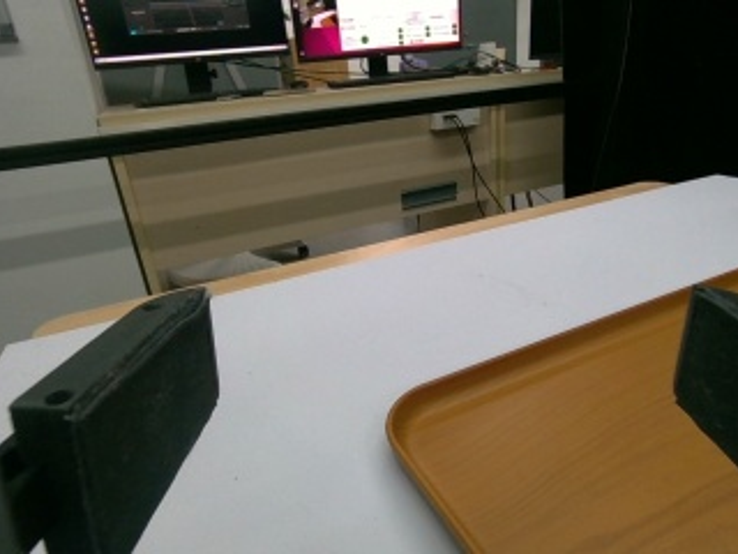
<question>Guess how far pixel [476, 201] is from the lens. I need it in cm. Answer in JSON.</question>
<answer>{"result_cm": 168.2}</answer>
<question>Guess how far pixel [148, 375] is from the lens. I need it in cm. Answer in JSON.</question>
<answer>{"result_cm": 7.2}</answer>
<question>Guess how far pixel [270, 158] is from the lens. I need it in cm. Answer in JSON.</question>
<answer>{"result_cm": 139.6}</answer>
